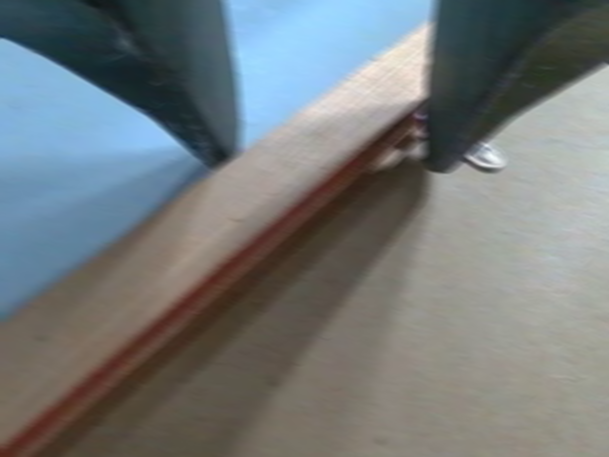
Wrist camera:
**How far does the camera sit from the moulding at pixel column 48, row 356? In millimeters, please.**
105

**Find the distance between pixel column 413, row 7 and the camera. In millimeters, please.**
206

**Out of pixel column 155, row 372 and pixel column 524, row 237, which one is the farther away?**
pixel column 524, row 237

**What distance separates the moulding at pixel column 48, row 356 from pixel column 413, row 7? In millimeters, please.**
149

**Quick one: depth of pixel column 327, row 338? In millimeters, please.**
129

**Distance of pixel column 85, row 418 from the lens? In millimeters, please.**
110

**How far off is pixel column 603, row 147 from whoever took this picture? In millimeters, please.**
179

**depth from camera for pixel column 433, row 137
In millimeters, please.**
134

